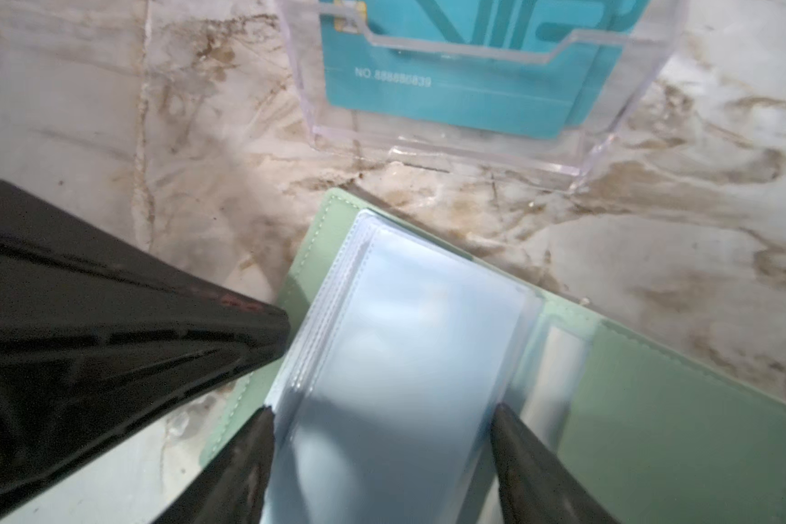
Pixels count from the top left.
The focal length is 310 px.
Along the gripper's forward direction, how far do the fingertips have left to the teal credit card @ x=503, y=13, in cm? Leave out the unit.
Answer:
4.5
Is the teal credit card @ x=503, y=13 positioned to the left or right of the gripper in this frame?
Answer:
right
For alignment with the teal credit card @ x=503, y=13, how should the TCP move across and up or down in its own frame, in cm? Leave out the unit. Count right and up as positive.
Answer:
3.6, 10.4
